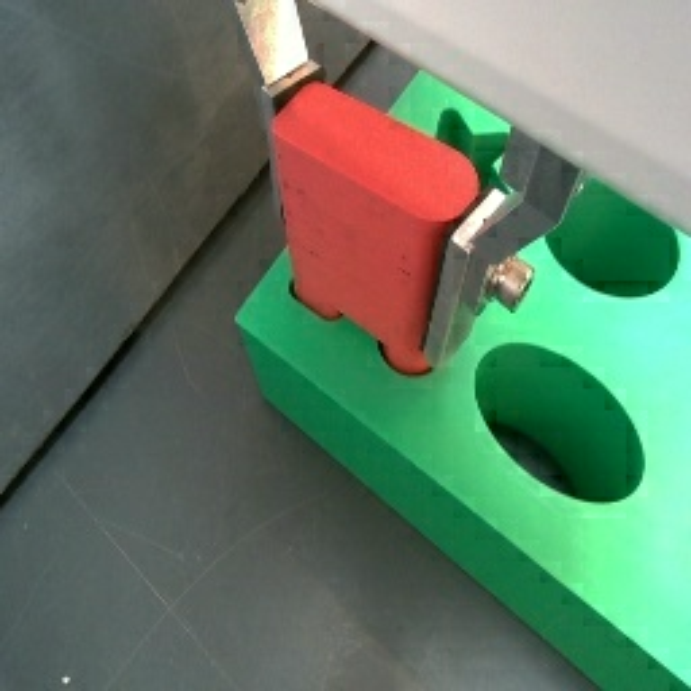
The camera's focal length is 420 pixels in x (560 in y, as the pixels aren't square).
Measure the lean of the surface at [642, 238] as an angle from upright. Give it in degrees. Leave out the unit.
3
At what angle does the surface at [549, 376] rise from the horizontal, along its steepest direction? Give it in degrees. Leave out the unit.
89
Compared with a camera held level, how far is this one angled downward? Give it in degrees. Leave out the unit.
56
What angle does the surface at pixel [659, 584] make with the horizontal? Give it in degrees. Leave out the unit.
0
